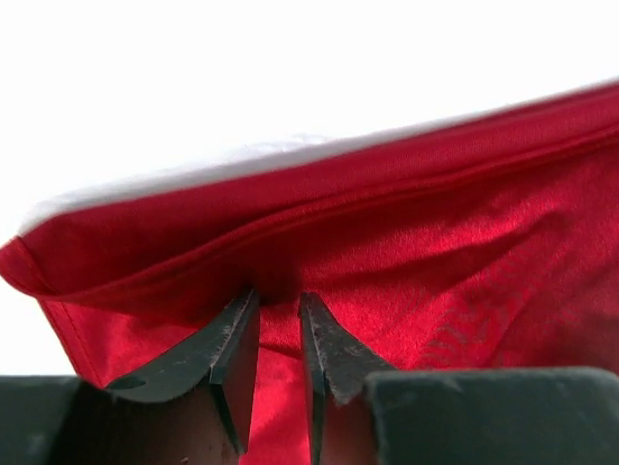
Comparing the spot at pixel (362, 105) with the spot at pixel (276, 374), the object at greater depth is the spot at pixel (276, 374).
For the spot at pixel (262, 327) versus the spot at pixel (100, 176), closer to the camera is the spot at pixel (100, 176).
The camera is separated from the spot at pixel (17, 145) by 11.4 cm.
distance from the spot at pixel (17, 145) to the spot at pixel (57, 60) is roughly 2.5 cm
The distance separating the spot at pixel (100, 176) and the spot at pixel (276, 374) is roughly 10.0 cm.
